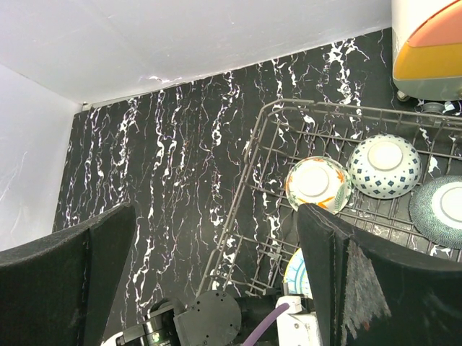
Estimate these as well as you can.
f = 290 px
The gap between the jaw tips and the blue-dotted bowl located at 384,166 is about 39.3 cm.
